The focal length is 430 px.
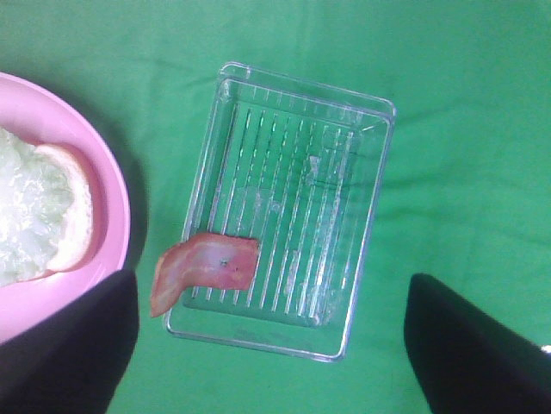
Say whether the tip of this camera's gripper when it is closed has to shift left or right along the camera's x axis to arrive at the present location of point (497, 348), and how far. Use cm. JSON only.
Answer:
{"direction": "right", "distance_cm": 4.2}

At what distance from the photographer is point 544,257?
15.26 inches

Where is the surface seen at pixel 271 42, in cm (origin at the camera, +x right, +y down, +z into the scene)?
(-0.3, -12.0, 34.9)

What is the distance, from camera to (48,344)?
7.9cm

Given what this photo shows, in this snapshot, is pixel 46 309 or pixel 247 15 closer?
pixel 46 309

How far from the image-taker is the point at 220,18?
343 mm

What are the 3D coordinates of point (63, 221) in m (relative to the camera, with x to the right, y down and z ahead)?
(-0.148, 0.021, 0.303)

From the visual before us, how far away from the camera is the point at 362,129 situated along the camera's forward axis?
1.183ft

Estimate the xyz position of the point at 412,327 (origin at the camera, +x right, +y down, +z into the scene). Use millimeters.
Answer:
(37, 37, 117)

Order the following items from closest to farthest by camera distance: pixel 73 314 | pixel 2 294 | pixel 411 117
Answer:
pixel 73 314 < pixel 2 294 < pixel 411 117

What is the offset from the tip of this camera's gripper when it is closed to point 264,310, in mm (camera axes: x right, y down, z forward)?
(-9, 65, 230)

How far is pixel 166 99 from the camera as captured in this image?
336 millimetres

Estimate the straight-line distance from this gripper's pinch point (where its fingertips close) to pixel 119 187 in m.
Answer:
0.224

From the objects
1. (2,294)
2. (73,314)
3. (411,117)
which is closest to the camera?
(73,314)

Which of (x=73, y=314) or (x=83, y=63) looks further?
(x=83, y=63)

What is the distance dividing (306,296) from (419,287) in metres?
0.252

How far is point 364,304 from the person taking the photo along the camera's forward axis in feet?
1.192

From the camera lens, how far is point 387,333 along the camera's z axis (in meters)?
0.367

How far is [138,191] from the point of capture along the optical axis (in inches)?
13.14

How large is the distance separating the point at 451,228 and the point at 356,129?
0.119 meters

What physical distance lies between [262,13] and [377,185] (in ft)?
0.555

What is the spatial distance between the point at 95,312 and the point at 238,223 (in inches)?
10.03

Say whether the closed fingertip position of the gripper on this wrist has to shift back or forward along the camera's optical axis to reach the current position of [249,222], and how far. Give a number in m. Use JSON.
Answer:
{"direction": "forward", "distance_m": 0.227}

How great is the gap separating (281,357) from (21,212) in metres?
0.223

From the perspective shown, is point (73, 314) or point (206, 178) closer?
point (73, 314)

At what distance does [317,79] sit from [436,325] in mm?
281

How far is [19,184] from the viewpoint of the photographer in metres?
0.296
